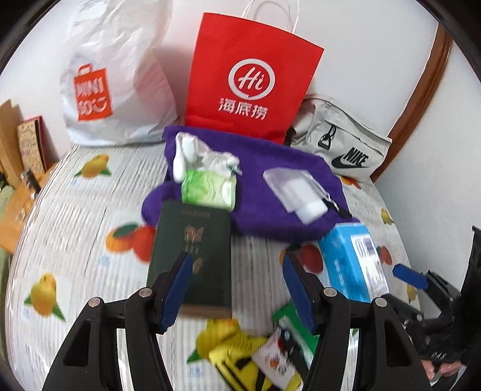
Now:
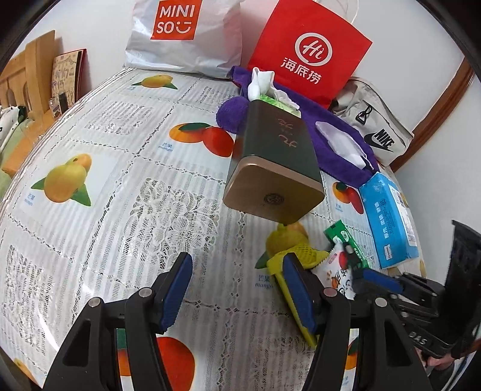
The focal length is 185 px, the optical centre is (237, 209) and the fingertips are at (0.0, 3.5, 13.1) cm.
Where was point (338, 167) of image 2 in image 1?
[286, 234]
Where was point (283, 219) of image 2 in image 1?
[213, 315]
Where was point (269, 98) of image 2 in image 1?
[198, 170]
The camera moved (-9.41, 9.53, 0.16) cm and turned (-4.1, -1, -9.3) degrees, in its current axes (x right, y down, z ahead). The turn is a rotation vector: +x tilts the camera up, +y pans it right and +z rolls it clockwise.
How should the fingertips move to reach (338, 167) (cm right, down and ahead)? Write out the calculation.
Same point in image 1: (286, 234)
Lens distortion: too large to triangulate
Depth ≈ 26.1 cm
Right of the camera ≈ 16.4 cm
Down from the camera ≈ -6.7 cm
From the fingertips = (right, down, depth) - fingertips = (16.4, -6.7, 26.1) - (0.0, 3.5, 13.1) = (16.4, -10.2, 13.0) cm
Would the fingertips close on that exact spot? no
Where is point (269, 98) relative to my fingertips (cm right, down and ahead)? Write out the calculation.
Same point in image 1: (198, 170)
Lens distortion: too large to triangulate
Depth ≈ 25.0 cm
Right of the camera ≈ 5.1 cm
Down from the camera ≈ -17.4 cm
From the fingertips = (right, down, depth) - fingertips = (5.1, -17.4, 25.0) - (0.0, 3.5, 13.1) = (5.1, -20.9, 11.9) cm
Would the fingertips close on that exact spot? no
